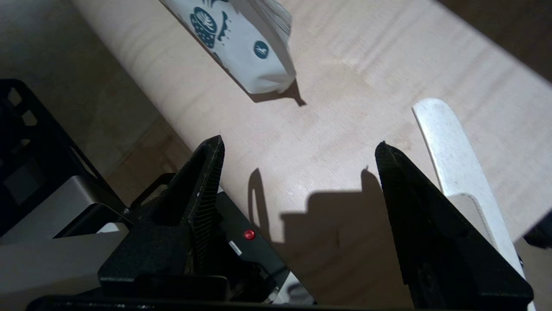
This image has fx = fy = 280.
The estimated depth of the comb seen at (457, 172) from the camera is 7 inches.
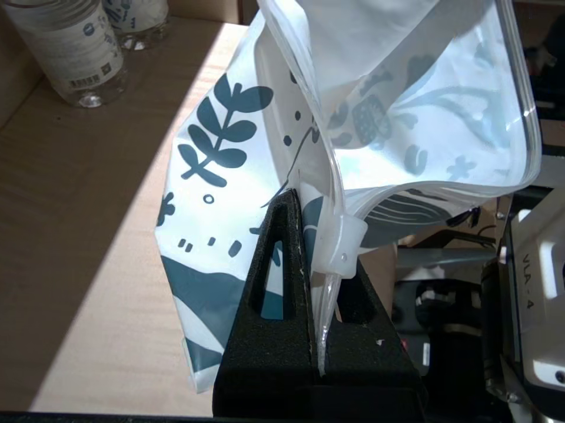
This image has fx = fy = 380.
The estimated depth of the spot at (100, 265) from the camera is 11 inches.
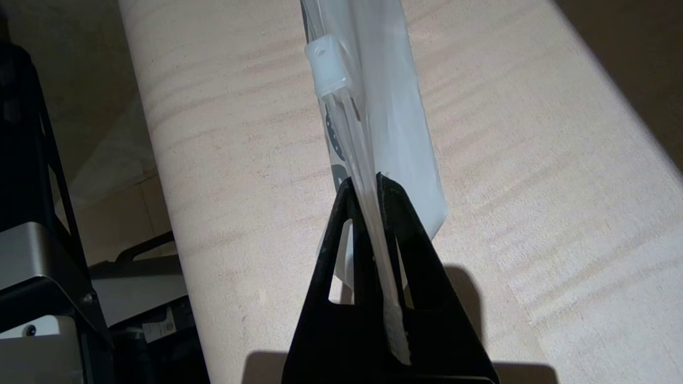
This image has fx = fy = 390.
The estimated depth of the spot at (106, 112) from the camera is 50 inches.
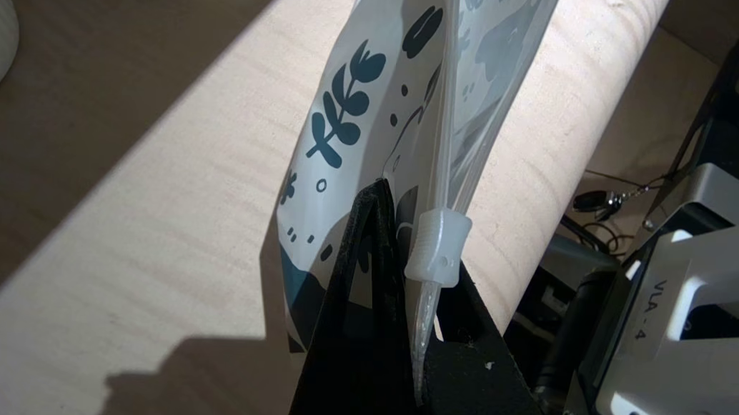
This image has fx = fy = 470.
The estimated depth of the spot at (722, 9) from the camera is 49 inches.
